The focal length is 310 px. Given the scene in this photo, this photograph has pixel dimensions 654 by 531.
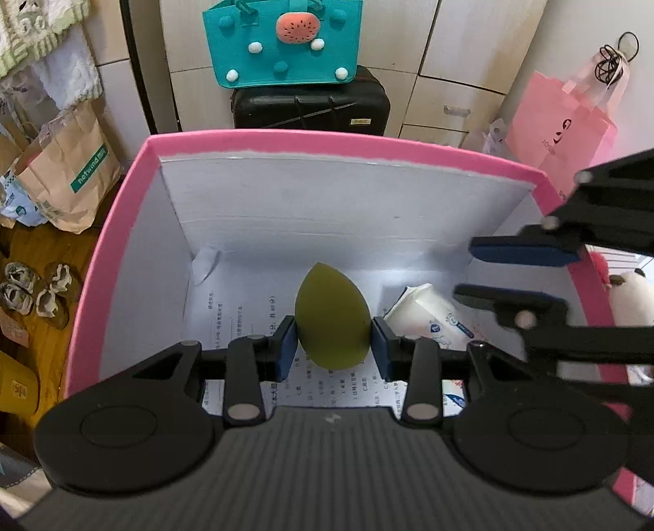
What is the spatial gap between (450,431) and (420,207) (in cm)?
12.6

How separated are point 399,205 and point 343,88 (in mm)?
560

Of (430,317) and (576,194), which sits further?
(430,317)

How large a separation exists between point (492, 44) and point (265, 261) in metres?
0.932

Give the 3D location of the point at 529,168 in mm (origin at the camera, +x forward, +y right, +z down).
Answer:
(135, 108, -45)

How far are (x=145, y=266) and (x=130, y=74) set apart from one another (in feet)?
3.289

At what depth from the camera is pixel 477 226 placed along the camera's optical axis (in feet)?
0.574

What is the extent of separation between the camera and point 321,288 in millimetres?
147

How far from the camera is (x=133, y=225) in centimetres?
10.0

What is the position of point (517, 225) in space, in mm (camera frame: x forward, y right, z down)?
(159, 113, -16)

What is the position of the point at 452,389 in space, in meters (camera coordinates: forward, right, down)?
(0.172, 0.079, 0.089)

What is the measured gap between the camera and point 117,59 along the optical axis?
2.083 feet

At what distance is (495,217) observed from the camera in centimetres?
16.7

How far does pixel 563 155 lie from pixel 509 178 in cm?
63.4

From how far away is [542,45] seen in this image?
591 mm

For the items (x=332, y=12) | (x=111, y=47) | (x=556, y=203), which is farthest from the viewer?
(x=111, y=47)

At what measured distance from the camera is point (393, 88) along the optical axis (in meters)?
0.800

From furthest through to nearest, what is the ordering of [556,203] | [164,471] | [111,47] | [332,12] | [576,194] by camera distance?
[111,47] > [332,12] > [556,203] > [576,194] > [164,471]

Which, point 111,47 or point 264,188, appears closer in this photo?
point 264,188

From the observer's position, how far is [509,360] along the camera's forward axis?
8.1cm

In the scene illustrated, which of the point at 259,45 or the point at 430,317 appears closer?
the point at 430,317

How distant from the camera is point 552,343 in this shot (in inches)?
3.20

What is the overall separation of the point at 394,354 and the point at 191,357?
71 millimetres
